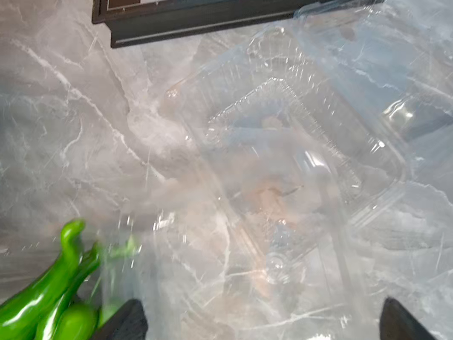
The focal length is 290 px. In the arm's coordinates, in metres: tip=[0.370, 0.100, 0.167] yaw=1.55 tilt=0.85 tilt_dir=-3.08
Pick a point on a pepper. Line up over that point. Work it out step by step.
Pepper: at (3, 326)
Where the gripper would land: (278, 290)
Error right in the image: about -0.177 m
Error up in the image: about -0.020 m
Image right, in the arm's axes = (cos(yaw), sin(yaw)) = (cos(1.55), sin(1.55)) = (0.021, 1.000)
Image up, in the arm's axes = (-sin(yaw), cos(yaw)) = (-1.000, 0.021)
Move = error right * image right + error up * image up = -0.177 * (0.021, 1.000) + (-0.020) * (-1.000, 0.021) = (0.016, -0.177) m
Target = tip + move = (0.370, 0.100) + (0.016, -0.177) = (0.386, -0.077) m
Distance to move = sqrt(0.016^2 + (-0.177)^2) = 0.178 m
Lined up already (within 0.02 m)? 0.178 >= 0.02, so no
